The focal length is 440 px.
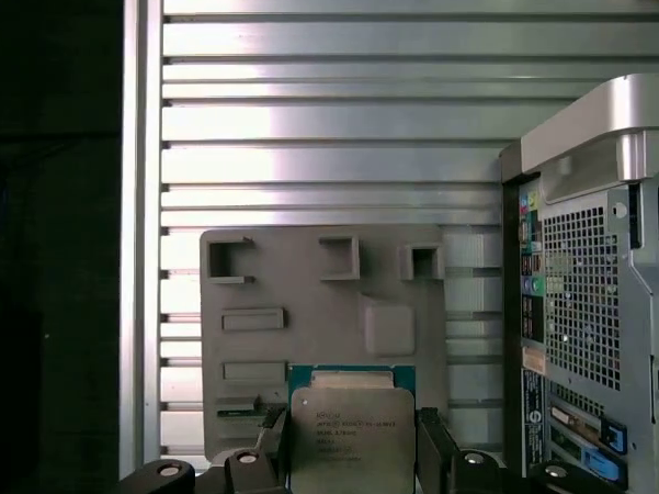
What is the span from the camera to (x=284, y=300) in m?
0.39

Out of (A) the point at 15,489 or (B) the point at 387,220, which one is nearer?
(B) the point at 387,220

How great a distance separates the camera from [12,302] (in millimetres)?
1219

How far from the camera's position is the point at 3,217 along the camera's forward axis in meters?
1.23

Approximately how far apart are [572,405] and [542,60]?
30.5 cm

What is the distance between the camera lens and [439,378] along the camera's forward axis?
1.266 feet

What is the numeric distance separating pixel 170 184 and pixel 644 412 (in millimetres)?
388

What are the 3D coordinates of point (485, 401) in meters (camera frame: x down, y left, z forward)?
(0.140, -0.141, 0.391)

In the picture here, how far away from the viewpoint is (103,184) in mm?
1233

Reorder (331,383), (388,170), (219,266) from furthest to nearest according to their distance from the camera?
(388,170), (219,266), (331,383)

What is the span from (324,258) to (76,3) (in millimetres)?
1341

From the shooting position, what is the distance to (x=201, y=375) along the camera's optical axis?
389 mm

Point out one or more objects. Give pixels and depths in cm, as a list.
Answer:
- grey plastic fixture block (305, 304): 38.7 cm
- cpu (352, 441): 14.7 cm

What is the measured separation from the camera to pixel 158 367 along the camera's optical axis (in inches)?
15.36

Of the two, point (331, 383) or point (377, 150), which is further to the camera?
point (377, 150)

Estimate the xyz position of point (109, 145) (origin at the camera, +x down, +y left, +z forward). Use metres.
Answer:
(-0.291, 0.632, 1.238)

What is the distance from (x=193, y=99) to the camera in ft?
1.33

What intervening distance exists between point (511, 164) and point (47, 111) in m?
1.34
